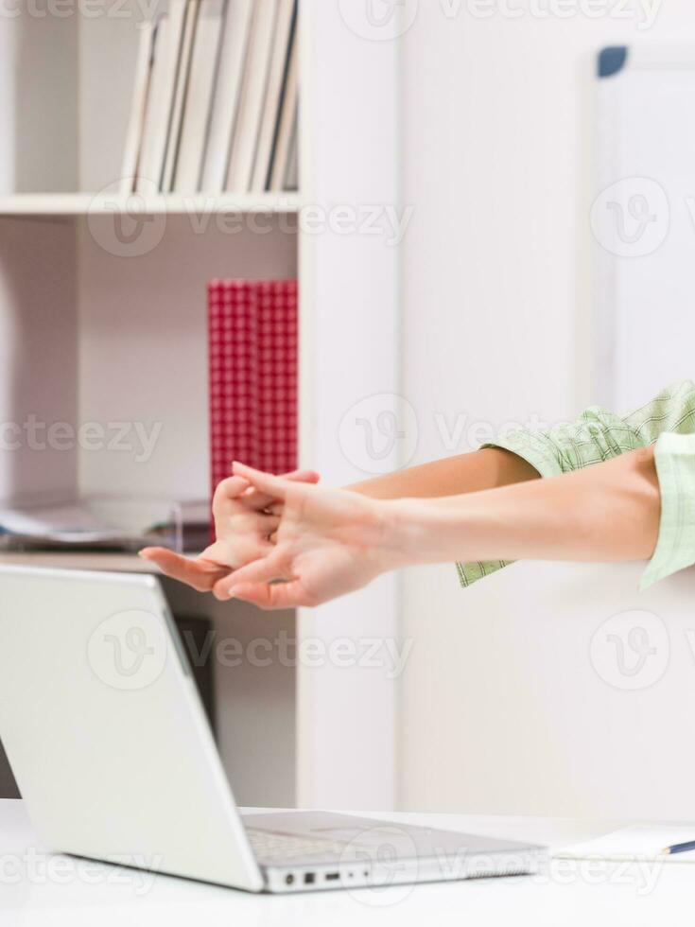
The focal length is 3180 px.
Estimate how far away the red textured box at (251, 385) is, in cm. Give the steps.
Endpoints: (215, 280), (214, 490)
Real size ≈ 27.1 cm
Apparent size = √((215 − 214)² + (490 − 280)²) = 210 px
Depth = focal length × real size ÷ apparent size = 3180 × 27.1 ÷ 210 = 410.4 cm
